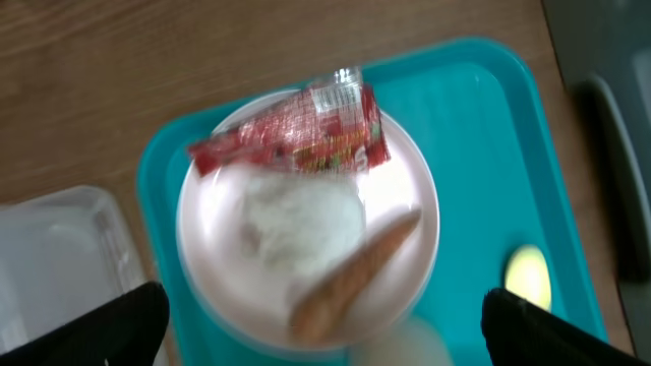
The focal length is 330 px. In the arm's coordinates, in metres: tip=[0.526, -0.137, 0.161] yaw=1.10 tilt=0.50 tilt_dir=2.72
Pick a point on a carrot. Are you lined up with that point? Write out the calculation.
Carrot: pixel (351, 275)
Where the gripper would land: (331, 239)
Offset right in the picture ≈ 0.014 m
Offset up in the picture ≈ -0.024 m
Picture right, in the arm's axes = (cos(yaw), sin(yaw)) = (cos(1.10), sin(1.10)) = (0.454, 0.891)
Picture up, in the arm's axes = (-sin(yaw), cos(yaw)) = (-0.891, 0.454)
Move = offset right × picture right + offset up × picture up = 0.014 × (0.454, 0.891) + (-0.024) × (-0.891, 0.454) = (0.028, 0.002) m
Goal = tip + move = (0.526, -0.137) + (0.028, 0.002) = (0.554, -0.135) m
Distance to move = √(0.028² + 0.002²) = 0.028 m
Lined up (within 0.02 m)? 0.028 ≥ 0.02, so no
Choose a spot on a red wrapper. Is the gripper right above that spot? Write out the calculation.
Red wrapper: pixel (300, 134)
Where the gripper would land: (331, 239)
Offset right in the picture ≈ -0.021 m
Offset up in the picture ≈ 0.071 m
Picture right, in the arm's axes = (cos(yaw), sin(yaw)) = (cos(1.10), sin(1.10)) = (0.454, 0.891)
Picture up, in the arm's axes = (-sin(yaw), cos(yaw)) = (-0.891, 0.454)
Move = offset right × picture right + offset up × picture up = -0.021 × (0.454, 0.891) + 0.071 × (-0.891, 0.454) = (-0.073, 0.014) m
Goal = tip + move = (0.526, -0.137) + (-0.073, 0.014) = (0.453, -0.123) m
Distance to move = √((-0.073)² + 0.014²) = 0.074 m
Lined up (within 0.02 m)? 0.074 ≥ 0.02, so no
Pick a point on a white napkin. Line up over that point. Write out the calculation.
White napkin: pixel (300, 218)
Where the gripper would land: (331, 239)
Offset right in the picture ≈ -0.022 m
Offset up in the picture ≈ 0.016 m
Picture right, in the arm's axes = (cos(yaw), sin(yaw)) = (cos(1.10), sin(1.10)) = (0.454, 0.891)
Picture up, in the arm's axes = (-sin(yaw), cos(yaw)) = (-0.891, 0.454)
Move = offset right × picture right + offset up × picture up = -0.022 × (0.454, 0.891) + 0.016 × (-0.891, 0.454) = (-0.024, -0.012) m
Goal = tip + move = (0.526, -0.137) + (-0.024, -0.012) = (0.502, -0.149) m
Distance to move = √((-0.024)² + (-0.012)²) = 0.027 m
Lined up already (within 0.02 m)? 0.027 ≥ 0.02, so no
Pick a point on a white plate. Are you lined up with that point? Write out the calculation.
White plate: pixel (204, 265)
Where the gripper would land: (331, 239)
Offset right in the picture ≈ -0.095 m
Offset up in the picture ≈ -0.021 m
Picture right, in the arm's axes = (cos(yaw), sin(yaw)) = (cos(1.10), sin(1.10)) = (0.454, 0.891)
Picture up, in the arm's axes = (-sin(yaw), cos(yaw)) = (-0.891, 0.454)
Move = offset right × picture right + offset up × picture up = -0.095 × (0.454, 0.891) + (-0.021) × (-0.891, 0.454) = (-0.024, -0.094) m
Goal = tip + move = (0.526, -0.137) + (-0.024, -0.094) = (0.502, -0.231) m
Distance to move = √((-0.024)² + (-0.094)²) = 0.097 m
Lined up (within 0.02 m)? 0.097 ≥ 0.02, so no
